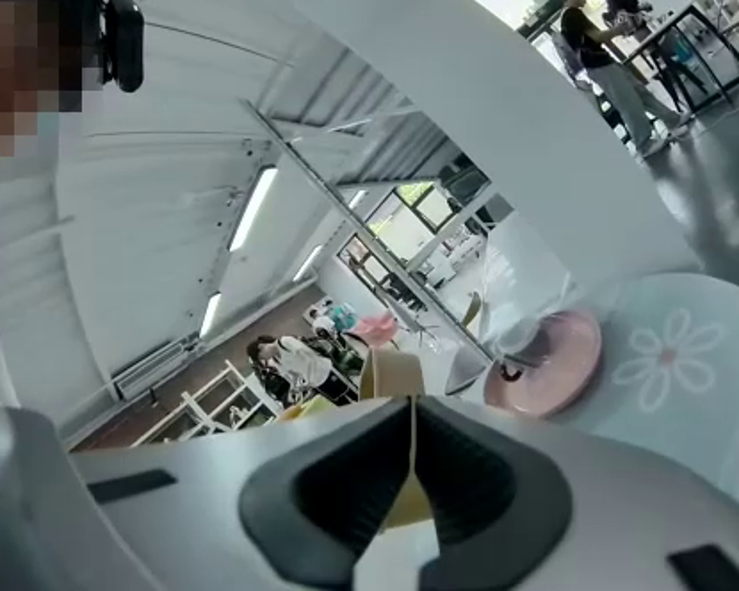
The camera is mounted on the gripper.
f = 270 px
**Which is nearest the camera out of the surface at 232,194 and the surface at 611,260?
A: the surface at 611,260
B: the surface at 232,194**
A: the surface at 611,260

**So how far away from us is the surface at 627,353 in this picture?
A: 17.4 cm
B: 29.2 cm**
B: 29.2 cm

**Please estimate how far the surface at 232,194 lies from the surface at 627,353.
A: 341.6 cm
B: 488.4 cm
C: 698.1 cm**
A: 341.6 cm

**Depth estimate for the surface at 415,63, please.
A: 43.9 cm
B: 89.9 cm**
A: 43.9 cm

**camera to the surface at 593,269 distance pls
A: 45.3 cm
B: 32.3 cm**
A: 45.3 cm

